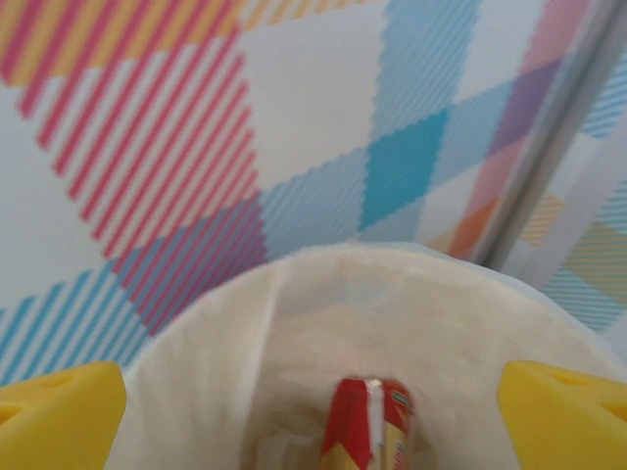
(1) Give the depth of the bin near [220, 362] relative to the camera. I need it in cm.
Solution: 24.2 centimetres.
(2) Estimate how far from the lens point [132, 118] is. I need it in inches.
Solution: 6.0 inches or so.
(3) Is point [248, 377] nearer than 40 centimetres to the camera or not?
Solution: Yes.
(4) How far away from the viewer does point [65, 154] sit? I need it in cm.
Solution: Close to 14.6 centimetres.
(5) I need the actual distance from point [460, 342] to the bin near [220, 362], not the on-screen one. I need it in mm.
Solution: approx 162 millimetres
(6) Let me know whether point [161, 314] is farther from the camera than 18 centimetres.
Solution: Yes.
